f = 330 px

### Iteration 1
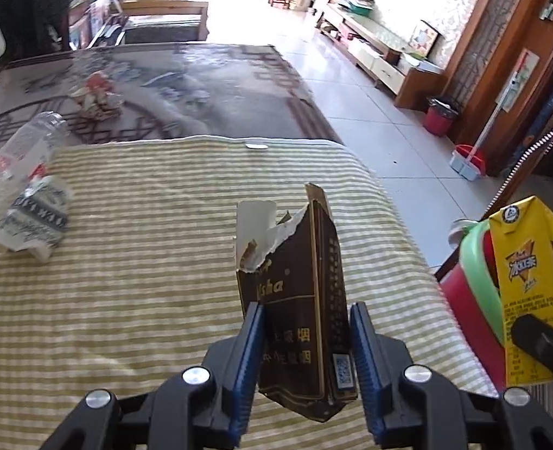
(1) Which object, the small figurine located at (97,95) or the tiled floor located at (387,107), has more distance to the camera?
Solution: the tiled floor

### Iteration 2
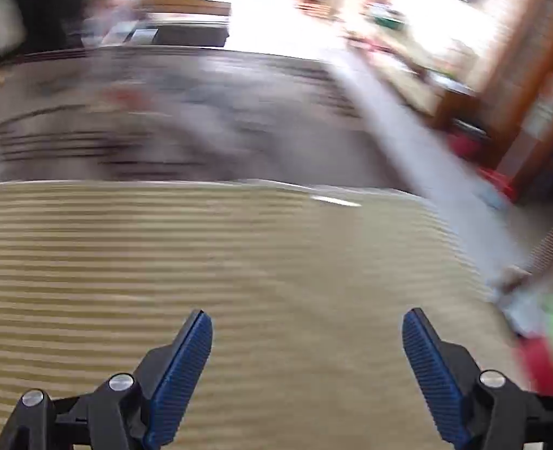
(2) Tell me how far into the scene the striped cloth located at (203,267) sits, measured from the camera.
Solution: 25.5 cm
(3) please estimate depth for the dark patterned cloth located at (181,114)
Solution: 39.3 cm
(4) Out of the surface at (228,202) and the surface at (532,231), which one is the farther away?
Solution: the surface at (532,231)
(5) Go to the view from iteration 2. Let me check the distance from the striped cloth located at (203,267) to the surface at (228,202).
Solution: 7.6 cm
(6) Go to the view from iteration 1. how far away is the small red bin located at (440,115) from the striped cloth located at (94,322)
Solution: 251.6 cm
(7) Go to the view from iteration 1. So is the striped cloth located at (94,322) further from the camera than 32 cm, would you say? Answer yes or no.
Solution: no
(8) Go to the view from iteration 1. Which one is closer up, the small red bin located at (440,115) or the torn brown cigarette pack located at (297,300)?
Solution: the torn brown cigarette pack
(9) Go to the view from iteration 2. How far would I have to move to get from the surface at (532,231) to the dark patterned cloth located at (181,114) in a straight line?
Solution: 233.3 cm
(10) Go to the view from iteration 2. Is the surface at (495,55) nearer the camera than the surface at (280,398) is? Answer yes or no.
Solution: no
